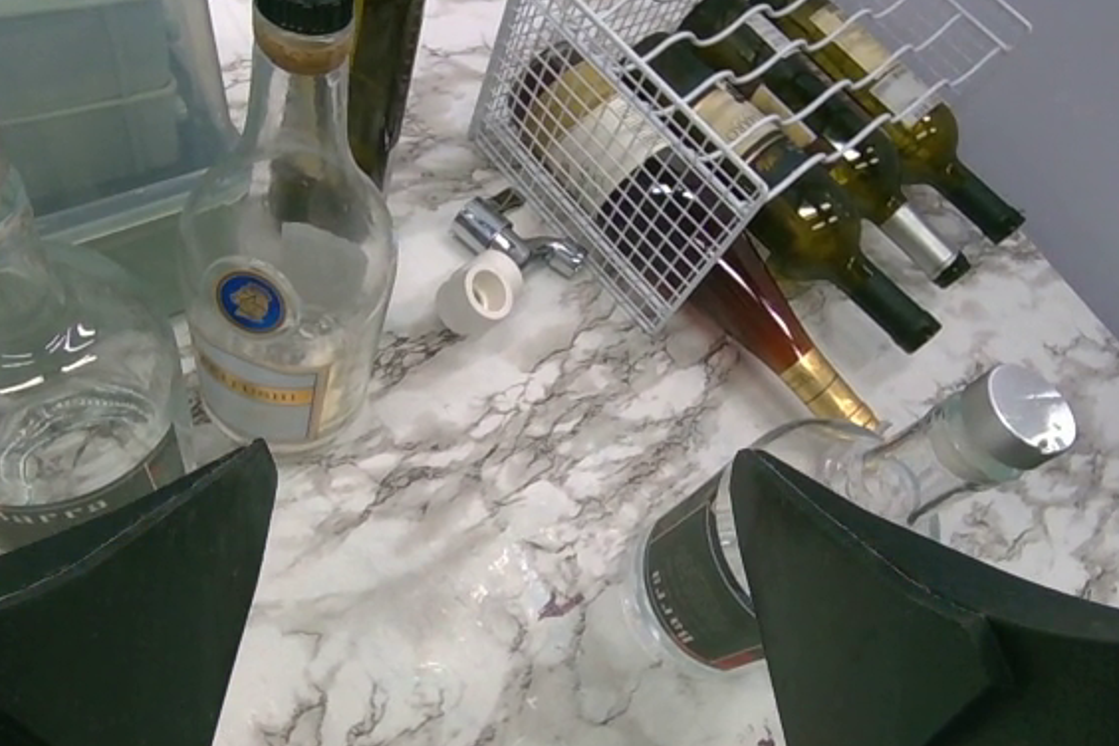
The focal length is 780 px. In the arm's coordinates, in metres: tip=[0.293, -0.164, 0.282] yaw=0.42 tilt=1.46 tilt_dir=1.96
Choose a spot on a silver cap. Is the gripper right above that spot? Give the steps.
Silver cap: pixel (1028, 417)
Going straight down, the gripper lands at: (365, 707)
Error right in the image: about 0.175 m
Error up in the image: about 0.052 m
Image right, in the arm's axes = (cos(yaw), sin(yaw)) = (cos(0.42), sin(0.42)) = (0.913, 0.408)
Image up, in the arm's axes = (-sin(yaw), cos(yaw)) = (-0.408, 0.913)
Move = error right * image right + error up * image up = 0.175 * (0.913, 0.408) + 0.052 * (-0.408, 0.913) = (0.139, 0.119) m
Goal = tip + move = (0.293, -0.164) + (0.139, 0.119) = (0.432, -0.045) m
Distance to move = sqrt(0.139^2 + 0.119^2) = 0.183 m
Lined up (within 0.02 m)? 0.183 >= 0.02, so no
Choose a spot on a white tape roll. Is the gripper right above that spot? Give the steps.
White tape roll: pixel (477, 296)
Going straight down, the gripper lands at: (365, 707)
Error right in the image: about 0.036 m
Error up in the image: about 0.220 m
Image right, in the arm's axes = (cos(yaw), sin(yaw)) = (cos(0.42), sin(0.42)) = (0.913, 0.408)
Image up, in the arm's axes = (-sin(yaw), cos(yaw)) = (-0.408, 0.913)
Move = error right * image right + error up * image up = 0.036 * (0.913, 0.408) + 0.220 * (-0.408, 0.913) = (-0.057, 0.216) m
Goal = tip + move = (0.293, -0.164) + (-0.057, 0.216) = (0.236, 0.052) m
Distance to move = sqrt((-0.057)^2 + 0.216^2) = 0.223 m
Lined up (within 0.02 m)? 0.223 >= 0.02, so no
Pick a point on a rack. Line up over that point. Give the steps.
Rack: pixel (580, 4)
Going straight down, the gripper lands at: (365, 707)
Error right in the image: about 0.063 m
Error up in the image: about 0.339 m
Image right, in the arm's axes = (cos(yaw), sin(yaw)) = (cos(0.42), sin(0.42)) = (0.913, 0.408)
Image up, in the arm's axes = (-sin(yaw), cos(yaw)) = (-0.408, 0.913)
Move = error right * image right + error up * image up = 0.063 * (0.913, 0.408) + 0.339 * (-0.408, 0.913) = (-0.081, 0.335) m
Goal = tip + move = (0.293, -0.164) + (-0.081, 0.335) = (0.212, 0.171) m
Distance to move = sqrt((-0.081)^2 + 0.335^2) = 0.345 m
Lined up before moving (within 0.02 m)? 0.345 >= 0.02, so no
